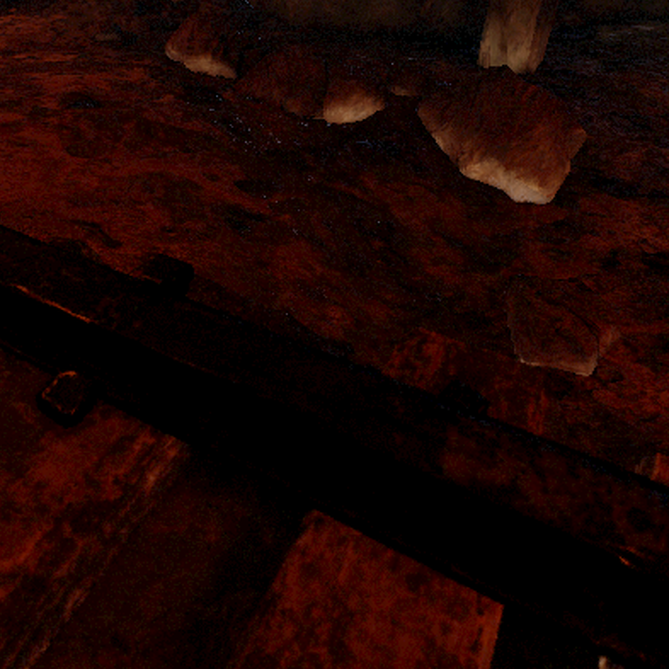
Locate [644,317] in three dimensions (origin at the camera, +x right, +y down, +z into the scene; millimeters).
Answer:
(593, -40, 1087)

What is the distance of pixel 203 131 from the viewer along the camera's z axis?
1.29m

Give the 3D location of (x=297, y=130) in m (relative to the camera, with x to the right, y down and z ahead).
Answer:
(-0.10, -0.56, 1.43)

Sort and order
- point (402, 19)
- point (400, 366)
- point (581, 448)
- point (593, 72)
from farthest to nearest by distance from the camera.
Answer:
point (402, 19) > point (593, 72) > point (581, 448) > point (400, 366)

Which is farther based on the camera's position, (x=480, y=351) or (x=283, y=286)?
(x=283, y=286)

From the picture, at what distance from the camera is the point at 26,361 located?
2.30 ft

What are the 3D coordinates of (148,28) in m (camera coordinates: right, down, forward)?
(-0.84, -1.40, 2.29)

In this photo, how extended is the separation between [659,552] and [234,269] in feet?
2.42

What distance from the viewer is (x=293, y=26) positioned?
2.41 m

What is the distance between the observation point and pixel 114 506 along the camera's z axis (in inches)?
23.4

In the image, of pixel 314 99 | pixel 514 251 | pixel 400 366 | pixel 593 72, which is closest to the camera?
pixel 400 366

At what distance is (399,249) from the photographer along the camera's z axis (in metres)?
1.23

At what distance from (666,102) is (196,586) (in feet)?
6.28

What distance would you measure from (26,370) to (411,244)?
2.76 feet

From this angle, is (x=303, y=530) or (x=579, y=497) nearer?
(x=579, y=497)

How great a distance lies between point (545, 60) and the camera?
1959 millimetres

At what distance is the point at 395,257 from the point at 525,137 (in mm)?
458

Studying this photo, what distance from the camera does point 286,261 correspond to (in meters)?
1.06

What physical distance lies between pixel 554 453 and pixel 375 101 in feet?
4.00

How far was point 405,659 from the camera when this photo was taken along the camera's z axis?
1.63 feet

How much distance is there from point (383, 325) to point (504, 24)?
1362 mm

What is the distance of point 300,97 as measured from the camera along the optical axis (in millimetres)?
1460

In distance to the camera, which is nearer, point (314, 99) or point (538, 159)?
point (538, 159)
